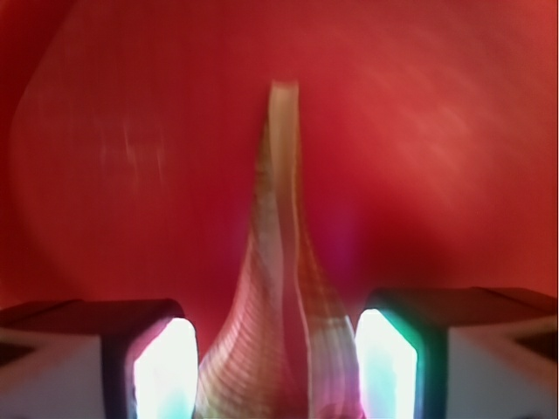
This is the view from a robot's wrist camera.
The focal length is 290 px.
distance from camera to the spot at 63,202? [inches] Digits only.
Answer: 4.4
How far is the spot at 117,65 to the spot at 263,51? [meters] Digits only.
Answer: 0.052
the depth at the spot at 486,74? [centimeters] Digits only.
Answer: 9.2
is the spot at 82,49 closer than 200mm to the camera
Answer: yes
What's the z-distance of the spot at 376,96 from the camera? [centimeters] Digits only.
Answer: 9.5
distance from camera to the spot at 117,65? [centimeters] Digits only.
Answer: 9.7
